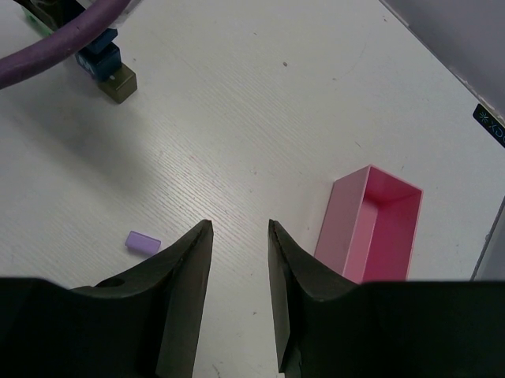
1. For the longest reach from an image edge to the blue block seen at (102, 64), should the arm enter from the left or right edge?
right
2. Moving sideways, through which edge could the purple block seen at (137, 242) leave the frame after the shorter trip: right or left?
left
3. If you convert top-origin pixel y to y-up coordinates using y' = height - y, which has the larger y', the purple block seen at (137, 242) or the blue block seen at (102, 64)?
the blue block
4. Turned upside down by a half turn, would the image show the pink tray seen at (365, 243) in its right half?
no
